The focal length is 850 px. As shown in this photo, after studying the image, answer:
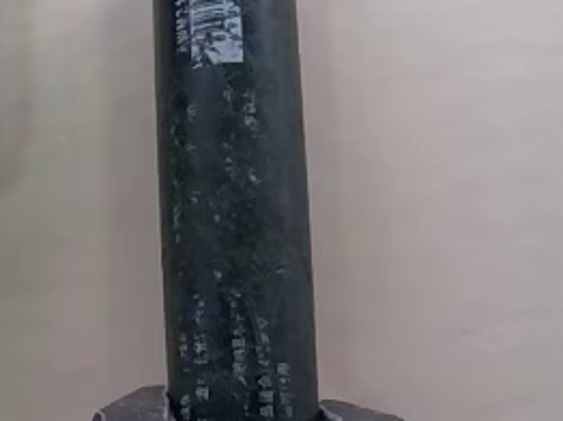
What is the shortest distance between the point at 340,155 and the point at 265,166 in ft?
0.07

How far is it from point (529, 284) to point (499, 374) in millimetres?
12

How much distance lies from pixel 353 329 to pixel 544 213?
0.095 feet

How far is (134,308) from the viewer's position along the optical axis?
110 mm

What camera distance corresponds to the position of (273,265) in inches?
3.67

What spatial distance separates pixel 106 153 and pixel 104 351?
0.03 metres

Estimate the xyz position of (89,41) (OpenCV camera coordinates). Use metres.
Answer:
(-0.027, -0.024, 0.120)

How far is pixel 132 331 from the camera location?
110mm

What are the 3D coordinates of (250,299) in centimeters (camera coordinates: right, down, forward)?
(-0.3, 1.0, 9.2)

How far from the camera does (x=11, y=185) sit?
0.372ft

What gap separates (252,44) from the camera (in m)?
0.10

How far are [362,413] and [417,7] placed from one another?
0.06 m

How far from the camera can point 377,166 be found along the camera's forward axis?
116 millimetres

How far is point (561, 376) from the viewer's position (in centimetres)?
10.8

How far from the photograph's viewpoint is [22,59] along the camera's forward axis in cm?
11.8

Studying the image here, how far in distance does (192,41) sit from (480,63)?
0.04 meters

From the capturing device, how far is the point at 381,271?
112mm

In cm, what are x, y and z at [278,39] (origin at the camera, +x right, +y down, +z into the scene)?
(-0.1, -1.9, 10.1)
